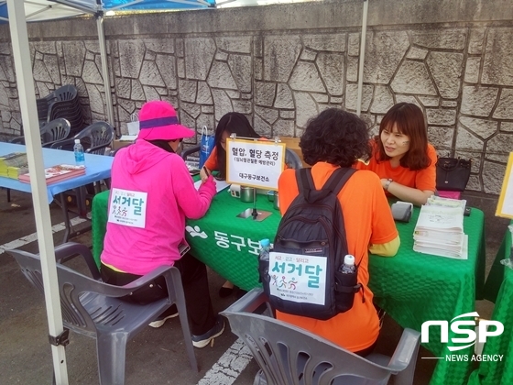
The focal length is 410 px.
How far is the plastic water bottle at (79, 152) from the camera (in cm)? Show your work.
Opposite edges: (76, 138), (81, 165)
True size ≈ 21.5 cm
Apparent size = √((81 − 76)² + (165 − 138)²) = 27 px
Depth = focal length × true size / apparent size = 410 × 21.5 / 27 = 326.5 cm
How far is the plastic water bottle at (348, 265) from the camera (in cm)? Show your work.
Opposite edges: (347, 254), (347, 273)
True size ≈ 6.5 cm
Apparent size = 273 − 254 = 19 px
Depth = focal length × true size / apparent size = 410 × 6.5 / 19 = 140.3 cm
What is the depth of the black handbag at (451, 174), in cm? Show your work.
Opposite edges: (436, 172), (470, 172)
True size ≈ 25.8 cm
Apparent size = 470 − 436 = 34 px
Depth = focal length × true size / apparent size = 410 × 25.8 / 34 = 311.1 cm
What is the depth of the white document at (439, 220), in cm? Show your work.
Opposite edges: (417, 218), (463, 220)
True size ≈ 19.6 cm
Apparent size = √((463 − 417)² + (220 − 218)²) = 46 px
Depth = focal length × true size / apparent size = 410 × 19.6 / 46 = 174.7 cm
